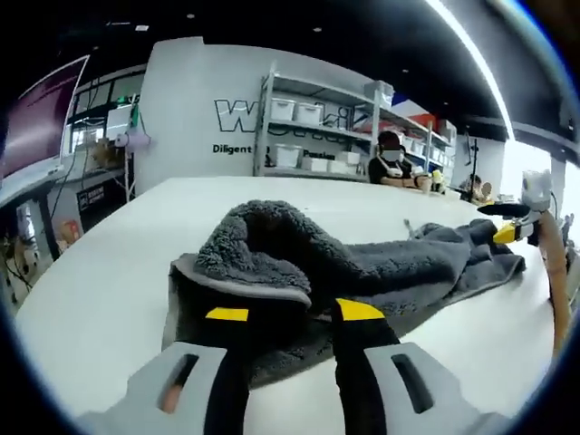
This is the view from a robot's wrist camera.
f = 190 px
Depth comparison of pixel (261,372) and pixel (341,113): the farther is pixel (341,113).
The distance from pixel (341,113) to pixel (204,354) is 3.338 m.
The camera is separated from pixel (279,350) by 0.106 m.
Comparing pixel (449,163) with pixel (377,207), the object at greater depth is pixel (449,163).
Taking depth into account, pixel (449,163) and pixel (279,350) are 5.350 m apart.
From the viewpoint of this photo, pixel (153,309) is 0.123 m away.
